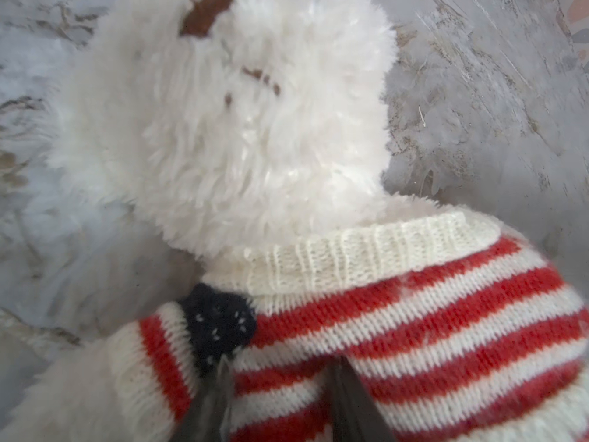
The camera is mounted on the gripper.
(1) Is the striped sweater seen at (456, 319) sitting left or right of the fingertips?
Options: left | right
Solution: right
